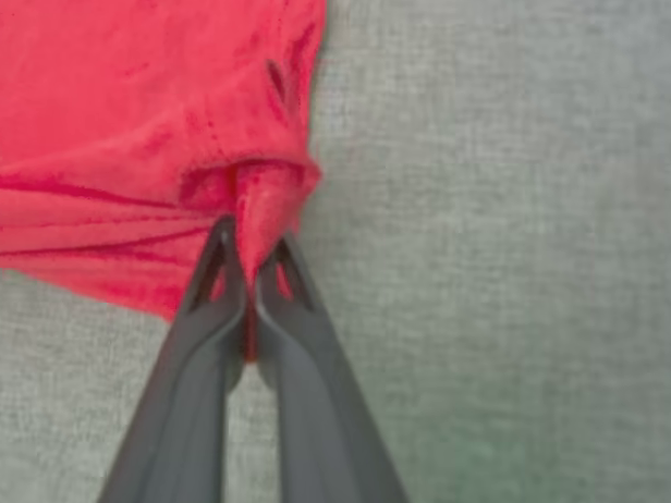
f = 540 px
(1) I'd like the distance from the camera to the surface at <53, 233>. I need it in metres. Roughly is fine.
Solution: 0.13 m
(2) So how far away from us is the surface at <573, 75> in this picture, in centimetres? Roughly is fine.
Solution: 14 cm
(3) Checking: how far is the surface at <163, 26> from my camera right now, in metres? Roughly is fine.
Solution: 0.15 m
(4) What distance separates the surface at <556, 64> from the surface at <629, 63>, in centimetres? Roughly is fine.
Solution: 2 cm
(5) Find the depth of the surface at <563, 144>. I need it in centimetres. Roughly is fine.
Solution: 14 cm
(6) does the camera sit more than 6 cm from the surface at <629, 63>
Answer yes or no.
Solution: yes
